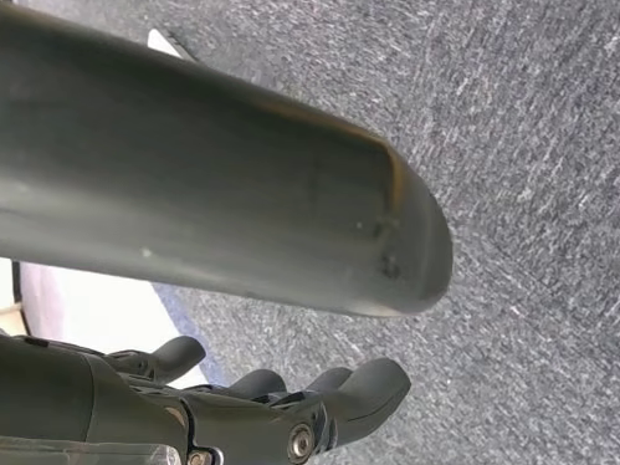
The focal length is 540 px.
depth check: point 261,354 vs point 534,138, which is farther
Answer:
Point 261,354 is the more distant one.
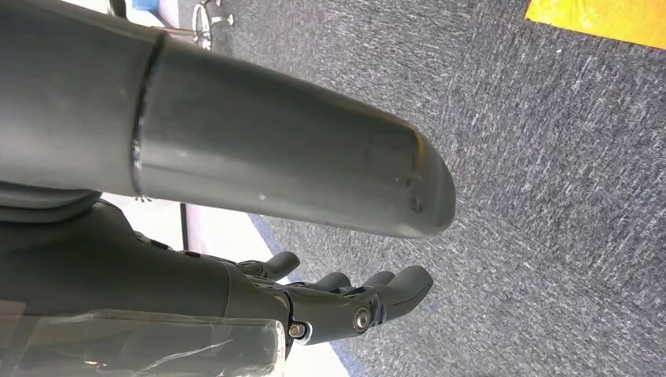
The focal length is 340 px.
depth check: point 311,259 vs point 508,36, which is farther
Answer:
Point 311,259 is the more distant one.
